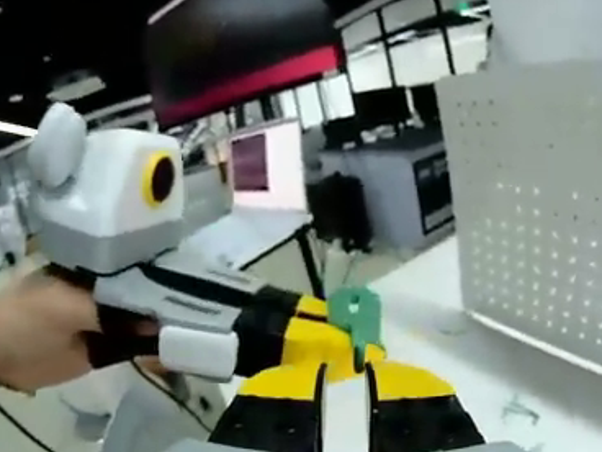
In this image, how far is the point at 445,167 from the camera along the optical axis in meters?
2.458

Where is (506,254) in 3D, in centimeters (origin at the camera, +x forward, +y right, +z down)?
(39.6, 26.5, 4.2)

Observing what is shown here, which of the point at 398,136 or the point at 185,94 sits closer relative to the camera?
the point at 185,94

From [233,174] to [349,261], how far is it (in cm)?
182.8

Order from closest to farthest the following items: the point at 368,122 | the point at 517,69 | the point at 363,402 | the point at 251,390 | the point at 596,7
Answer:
the point at 251,390 → the point at 517,69 → the point at 363,402 → the point at 596,7 → the point at 368,122

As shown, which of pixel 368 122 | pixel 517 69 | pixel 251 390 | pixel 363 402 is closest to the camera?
pixel 251 390

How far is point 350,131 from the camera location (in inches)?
115.06

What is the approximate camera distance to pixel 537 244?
0.343 metres

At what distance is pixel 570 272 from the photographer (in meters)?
0.307

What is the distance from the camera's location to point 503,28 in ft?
6.731

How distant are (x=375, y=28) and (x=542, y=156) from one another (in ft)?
15.939

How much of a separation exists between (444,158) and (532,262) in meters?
2.291

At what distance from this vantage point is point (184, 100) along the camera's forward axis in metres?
0.838

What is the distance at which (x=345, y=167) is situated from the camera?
9.358 ft

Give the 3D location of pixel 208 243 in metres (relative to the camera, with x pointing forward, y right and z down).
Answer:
(0.871, -0.238, 0.046)

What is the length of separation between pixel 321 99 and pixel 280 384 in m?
5.955

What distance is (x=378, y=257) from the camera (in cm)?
263.9

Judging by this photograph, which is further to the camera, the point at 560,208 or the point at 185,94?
the point at 185,94

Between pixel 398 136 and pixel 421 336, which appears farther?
pixel 398 136

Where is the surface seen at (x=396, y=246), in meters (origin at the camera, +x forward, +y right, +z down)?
(2.676, 0.753, 0.168)

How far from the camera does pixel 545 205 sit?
0.316 m

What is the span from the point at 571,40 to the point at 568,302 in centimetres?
249.7

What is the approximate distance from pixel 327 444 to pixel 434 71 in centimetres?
430.9
